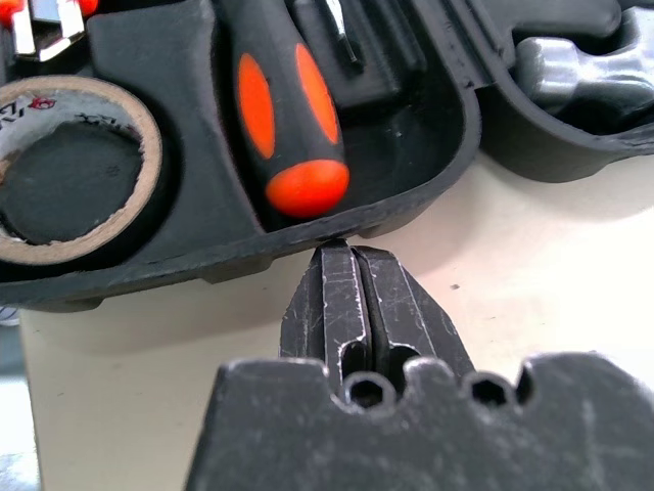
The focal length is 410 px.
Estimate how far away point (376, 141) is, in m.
0.132
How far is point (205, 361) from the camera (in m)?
0.109
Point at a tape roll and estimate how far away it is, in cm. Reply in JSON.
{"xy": [37, 104], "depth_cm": 10.8}
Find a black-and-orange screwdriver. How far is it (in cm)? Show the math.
Position in the image: (287, 113)
Opposite edges: (239, 117), (328, 91)
Size in the image = √((328 − 239)² + (117 − 91)²) = 93 px
True size ≈ 2.5 cm
Distance from the camera = focal length × true size ÷ size in the image = 410 × 2.5 ÷ 93 = 11.0 cm
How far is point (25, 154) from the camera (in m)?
0.110
